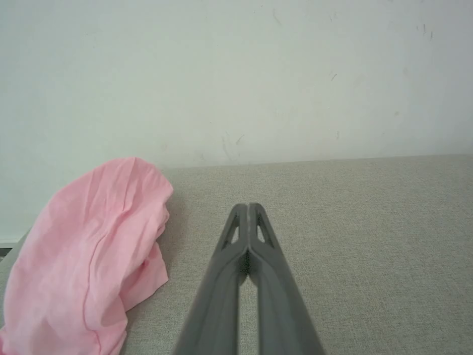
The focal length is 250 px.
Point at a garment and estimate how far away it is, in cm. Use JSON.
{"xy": [88, 270], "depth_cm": 20.3}
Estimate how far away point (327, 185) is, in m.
0.377
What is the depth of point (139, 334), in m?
0.211
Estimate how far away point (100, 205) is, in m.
0.262
